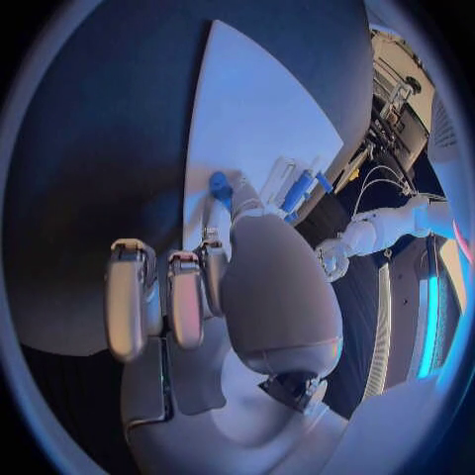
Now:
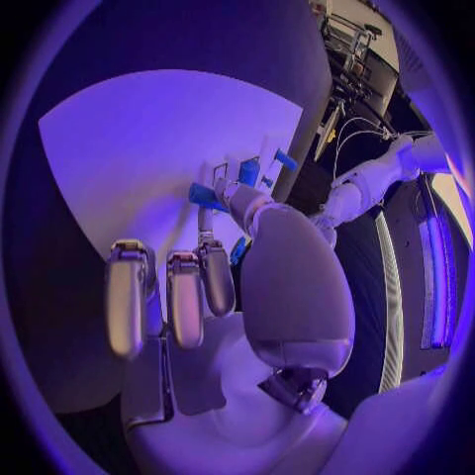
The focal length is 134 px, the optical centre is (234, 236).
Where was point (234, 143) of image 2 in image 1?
[301, 151]
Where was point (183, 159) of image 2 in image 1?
[275, 145]
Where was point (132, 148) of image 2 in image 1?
[257, 112]
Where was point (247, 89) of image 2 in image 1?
[322, 115]
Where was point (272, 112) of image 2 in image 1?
[327, 138]
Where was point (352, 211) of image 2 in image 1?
[366, 247]
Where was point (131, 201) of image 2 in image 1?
[234, 152]
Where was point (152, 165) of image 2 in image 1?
[260, 135]
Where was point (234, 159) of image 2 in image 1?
[302, 164]
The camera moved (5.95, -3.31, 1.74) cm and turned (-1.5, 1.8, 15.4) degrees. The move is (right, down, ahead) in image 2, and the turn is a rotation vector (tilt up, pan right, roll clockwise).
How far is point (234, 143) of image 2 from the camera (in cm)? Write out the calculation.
Match in image 1: (301, 151)
Lens distortion: too large to triangulate
Depth ≈ 14.1 cm
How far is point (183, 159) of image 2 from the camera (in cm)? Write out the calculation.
Match in image 1: (275, 145)
Lens distortion: too large to triangulate
Depth ≈ 10.2 cm
